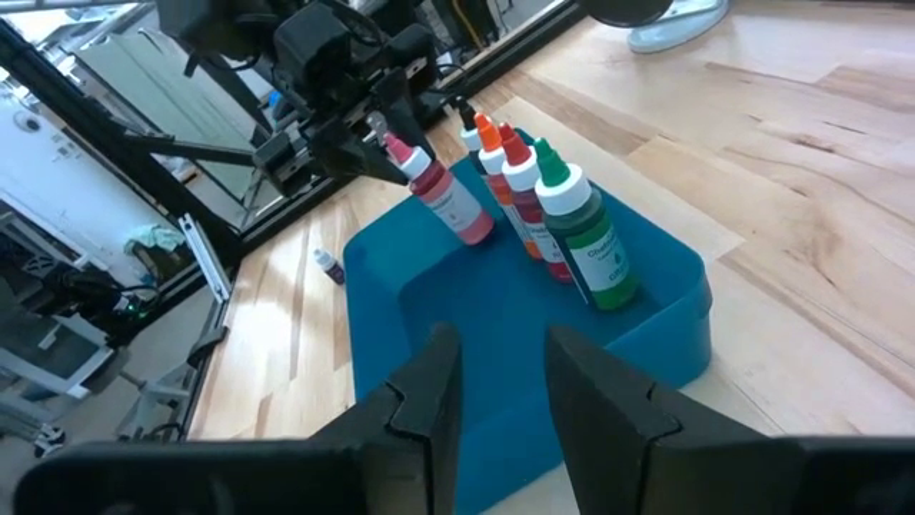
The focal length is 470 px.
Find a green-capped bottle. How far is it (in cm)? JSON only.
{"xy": [579, 226], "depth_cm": 24.8}
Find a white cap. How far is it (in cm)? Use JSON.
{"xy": [564, 198], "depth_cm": 24.1}
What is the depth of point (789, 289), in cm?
24.6
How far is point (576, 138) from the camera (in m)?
0.468
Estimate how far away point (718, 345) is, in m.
0.245
